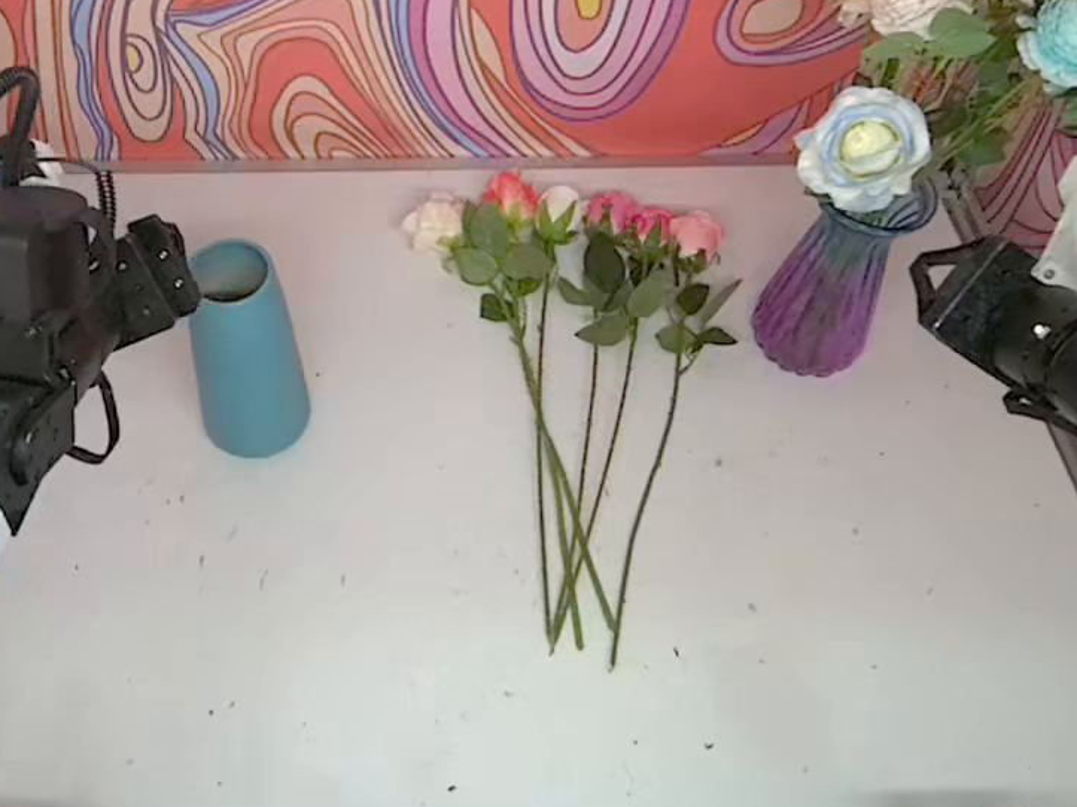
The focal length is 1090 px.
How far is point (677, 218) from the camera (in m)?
1.131
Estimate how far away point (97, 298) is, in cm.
64.7
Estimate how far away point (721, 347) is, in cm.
105.6
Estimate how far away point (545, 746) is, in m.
0.838
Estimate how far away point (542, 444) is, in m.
1.001
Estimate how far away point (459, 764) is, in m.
0.844
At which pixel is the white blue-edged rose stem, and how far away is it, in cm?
(869, 146), 72.2 cm
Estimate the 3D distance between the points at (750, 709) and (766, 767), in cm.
4.7
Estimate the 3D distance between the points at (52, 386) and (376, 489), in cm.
47.8
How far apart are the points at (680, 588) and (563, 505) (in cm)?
11.8
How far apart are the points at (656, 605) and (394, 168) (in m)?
0.577
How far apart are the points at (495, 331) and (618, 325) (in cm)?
12.4
